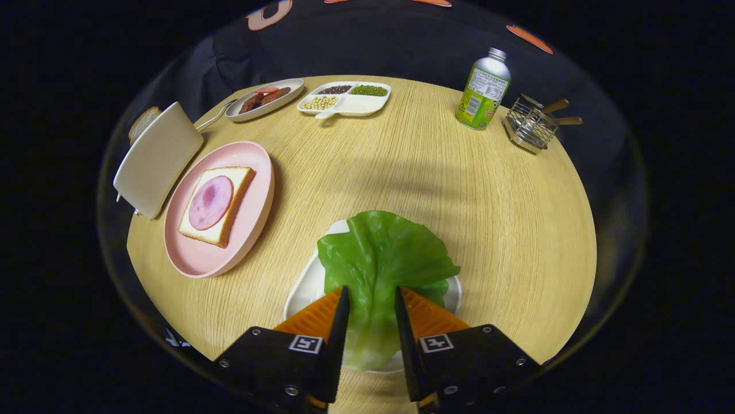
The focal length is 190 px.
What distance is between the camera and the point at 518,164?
0.752 feet

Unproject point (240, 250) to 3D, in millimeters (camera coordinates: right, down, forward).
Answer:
(-128, 40, 146)

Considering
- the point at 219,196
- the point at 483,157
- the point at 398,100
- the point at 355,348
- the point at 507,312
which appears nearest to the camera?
the point at 355,348

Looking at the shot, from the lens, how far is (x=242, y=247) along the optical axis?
0.481ft

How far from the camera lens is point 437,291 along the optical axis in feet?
0.45

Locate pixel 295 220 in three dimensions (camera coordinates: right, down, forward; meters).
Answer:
(-0.084, 0.008, 0.191)

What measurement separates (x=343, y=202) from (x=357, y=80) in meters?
0.41

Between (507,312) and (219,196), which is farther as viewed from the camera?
(219,196)

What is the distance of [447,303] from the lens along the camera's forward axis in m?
0.15

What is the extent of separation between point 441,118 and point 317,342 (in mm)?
363

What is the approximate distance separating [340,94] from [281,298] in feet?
1.25

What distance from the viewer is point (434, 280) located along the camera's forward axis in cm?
14.0

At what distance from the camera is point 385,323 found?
118 millimetres

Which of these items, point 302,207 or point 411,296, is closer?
point 411,296

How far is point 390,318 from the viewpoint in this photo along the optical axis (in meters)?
0.12

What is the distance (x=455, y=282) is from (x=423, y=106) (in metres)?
0.34

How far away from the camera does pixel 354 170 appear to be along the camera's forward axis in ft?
0.72
